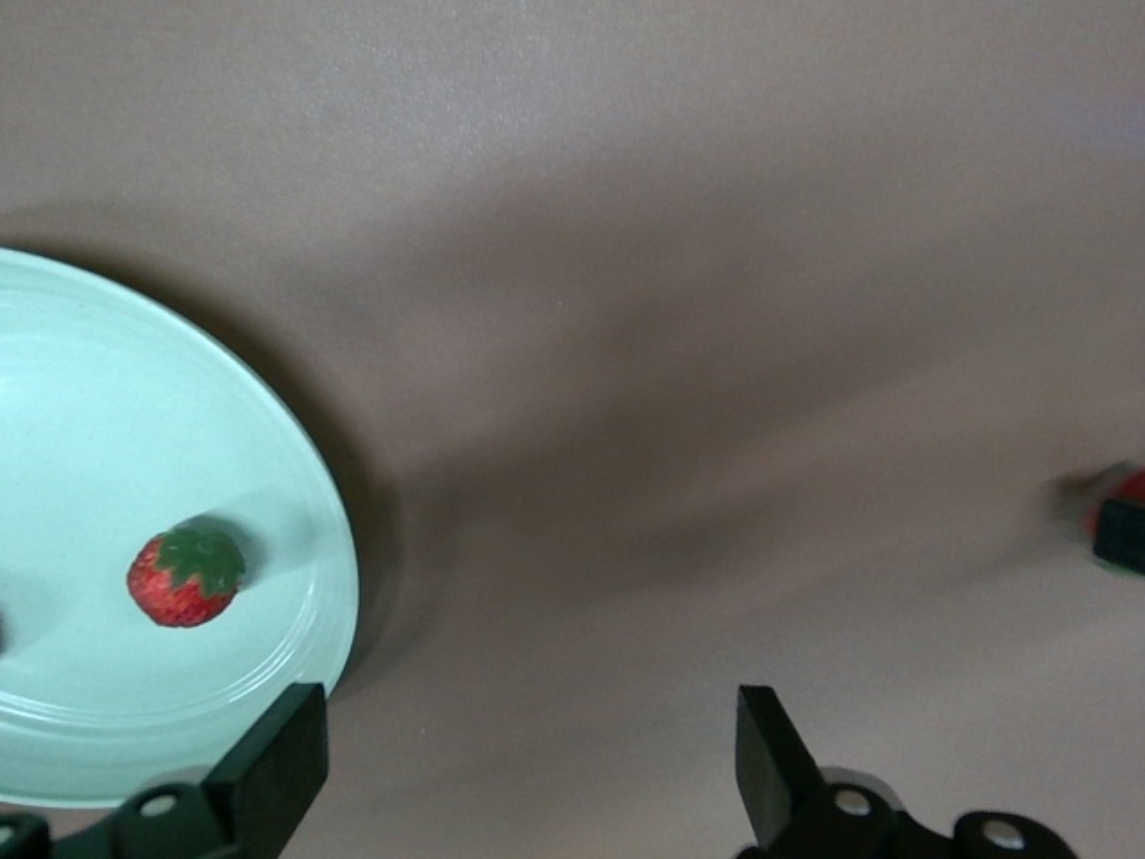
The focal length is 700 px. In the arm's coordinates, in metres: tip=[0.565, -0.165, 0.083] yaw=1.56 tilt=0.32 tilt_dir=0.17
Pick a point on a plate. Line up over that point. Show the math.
Plate: at (110, 450)
Where the gripper would land: (532, 512)
Gap right in the image ≈ -0.136 m
Gap up in the image ≈ 0.032 m
Image right, in the arm's axes = (cos(yaw), sin(yaw)) = (cos(1.56), sin(1.56)) = (0.011, 1.000)
Image up, in the arm's axes = (-sin(yaw), cos(yaw)) = (-1.000, 0.011)
Move = gap right × image right + gap up × image up = -0.136 × (0.011, 1.000) + 0.032 × (-1.000, 0.011) = (-0.033, -0.136) m
New position = tip + move = (0.565, -0.165) + (-0.033, -0.136) = (0.532, -0.301) m
Distance to move = √((-0.033)² + (-0.136)²) = 0.140 m
Lined up already (within 0.02 m)? 0.140 ≥ 0.02, so no
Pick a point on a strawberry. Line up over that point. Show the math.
Strawberry: at (183, 575)
Where the gripper would land: (532, 512)
Gap right in the image ≈ -0.110 m
Gap up in the image ≈ -0.001 m
Image right, in the arm's axes = (cos(yaw), sin(yaw)) = (cos(1.56), sin(1.56)) = (0.011, 1.000)
Image up, in the arm's axes = (-sin(yaw), cos(yaw)) = (-1.000, 0.011)
Move = gap right × image right + gap up × image up = -0.110 × (0.011, 1.000) + (-0.001) × (-1.000, 0.011) = (0.000, -0.110) m
New position = tip + move = (0.565, -0.165) + (0.000, -0.110) = (0.565, -0.275) m
Distance to move = √(0.000² + (-0.110)²) = 0.110 m
Lined up already (within 0.02 m)? 0.110 ≥ 0.02, so no
